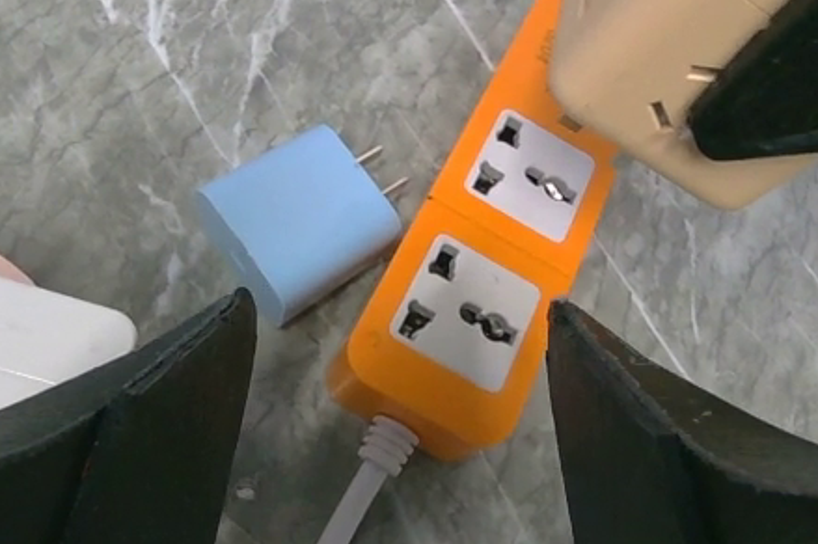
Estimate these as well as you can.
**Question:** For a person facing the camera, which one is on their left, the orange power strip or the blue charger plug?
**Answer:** The orange power strip

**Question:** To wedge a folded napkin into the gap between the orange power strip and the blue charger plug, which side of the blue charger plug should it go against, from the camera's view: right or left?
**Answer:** Right

